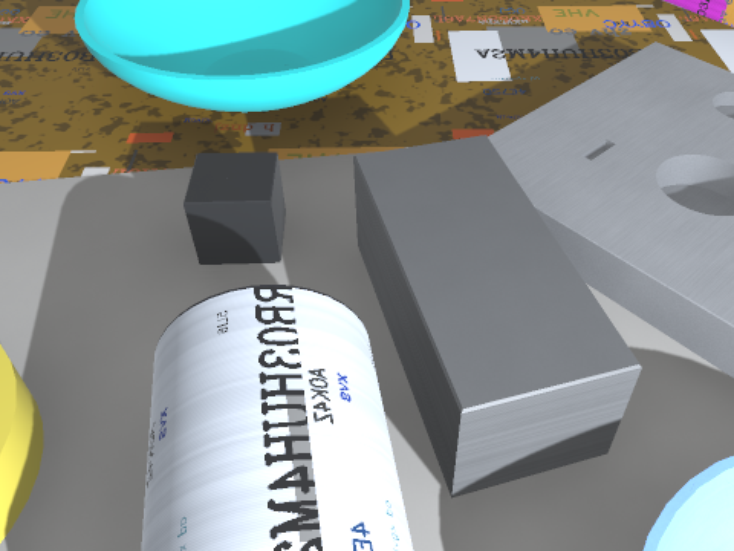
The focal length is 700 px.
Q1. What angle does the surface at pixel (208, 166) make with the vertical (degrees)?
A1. 90

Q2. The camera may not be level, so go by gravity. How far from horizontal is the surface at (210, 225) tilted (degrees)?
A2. 90

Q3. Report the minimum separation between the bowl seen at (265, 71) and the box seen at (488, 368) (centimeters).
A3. 7.1

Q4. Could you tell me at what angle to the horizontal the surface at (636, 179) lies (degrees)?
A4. 0

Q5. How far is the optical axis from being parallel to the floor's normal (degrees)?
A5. 45

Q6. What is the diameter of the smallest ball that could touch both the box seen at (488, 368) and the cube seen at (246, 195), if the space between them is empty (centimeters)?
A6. 3.3

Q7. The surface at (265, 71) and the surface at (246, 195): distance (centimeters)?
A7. 16.1

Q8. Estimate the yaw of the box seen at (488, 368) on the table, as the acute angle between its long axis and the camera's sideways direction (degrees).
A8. 76

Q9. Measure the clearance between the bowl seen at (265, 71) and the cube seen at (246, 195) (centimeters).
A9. 3.8

